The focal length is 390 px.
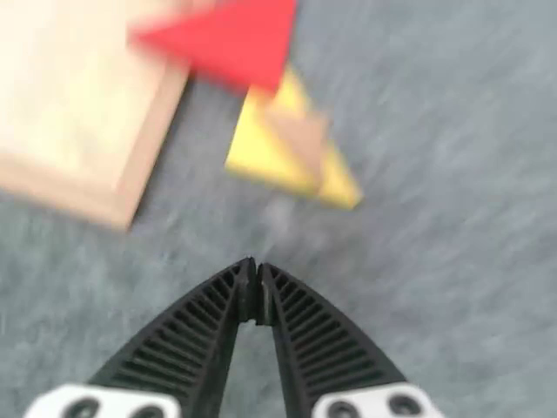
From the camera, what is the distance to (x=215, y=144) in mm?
184

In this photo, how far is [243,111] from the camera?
0.599ft

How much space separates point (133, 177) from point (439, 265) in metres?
0.16

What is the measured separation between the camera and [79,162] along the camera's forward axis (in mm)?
163

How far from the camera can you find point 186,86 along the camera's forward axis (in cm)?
18.6

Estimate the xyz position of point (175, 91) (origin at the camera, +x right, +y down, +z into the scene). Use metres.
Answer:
(-0.051, -0.054, 0.180)

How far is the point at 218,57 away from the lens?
0.18 m

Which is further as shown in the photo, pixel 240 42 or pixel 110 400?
pixel 240 42

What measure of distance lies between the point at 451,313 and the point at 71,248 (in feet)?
0.60

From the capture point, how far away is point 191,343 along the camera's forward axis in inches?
3.58

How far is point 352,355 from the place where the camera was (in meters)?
0.09

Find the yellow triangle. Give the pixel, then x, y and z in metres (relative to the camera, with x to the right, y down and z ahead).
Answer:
(279, 156), at (-0.003, -0.025, 0.182)

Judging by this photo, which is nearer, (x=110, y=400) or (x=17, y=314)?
(x=110, y=400)

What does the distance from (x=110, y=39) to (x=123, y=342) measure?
0.429ft

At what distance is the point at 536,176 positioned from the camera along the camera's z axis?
245 mm

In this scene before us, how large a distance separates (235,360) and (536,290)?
17.7 cm

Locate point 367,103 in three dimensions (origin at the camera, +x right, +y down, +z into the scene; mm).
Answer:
(45, -58, 216)

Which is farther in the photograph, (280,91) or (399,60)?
(399,60)
